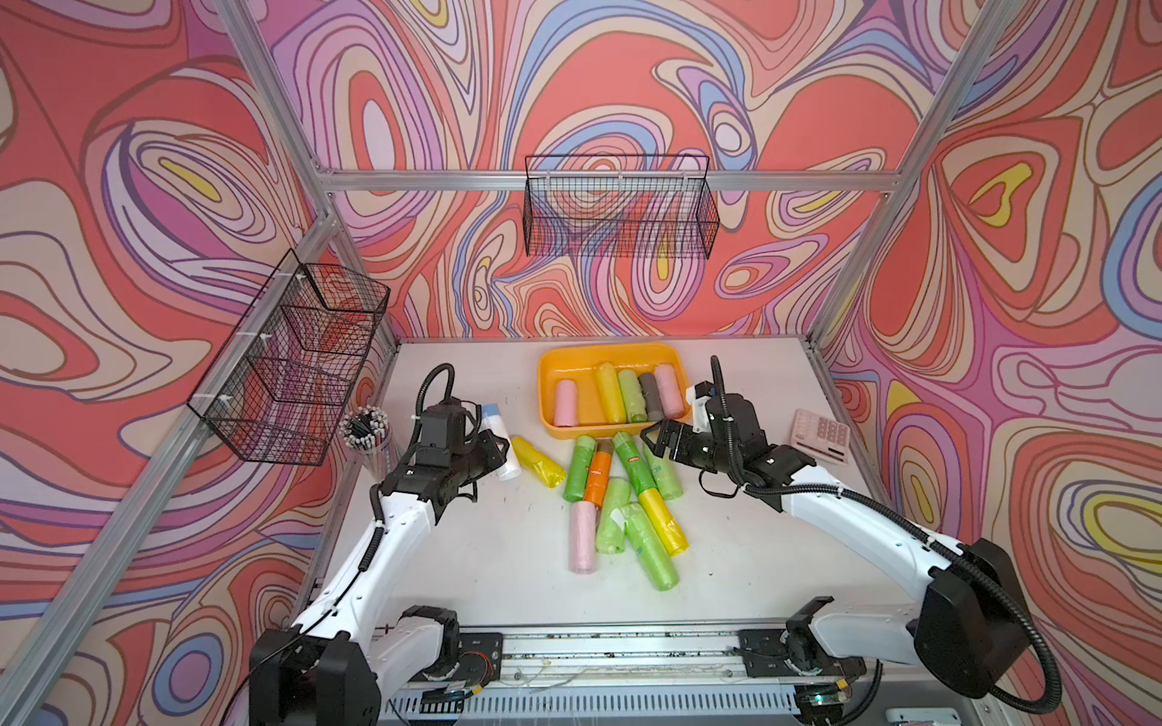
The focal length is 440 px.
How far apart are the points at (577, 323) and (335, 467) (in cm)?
68.3
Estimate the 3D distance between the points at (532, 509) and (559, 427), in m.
0.18
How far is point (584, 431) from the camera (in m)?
0.97
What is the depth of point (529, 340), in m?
1.25
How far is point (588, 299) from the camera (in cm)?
117.0
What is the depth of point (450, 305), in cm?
117.2
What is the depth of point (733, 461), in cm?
61.9
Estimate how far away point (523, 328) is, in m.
1.23
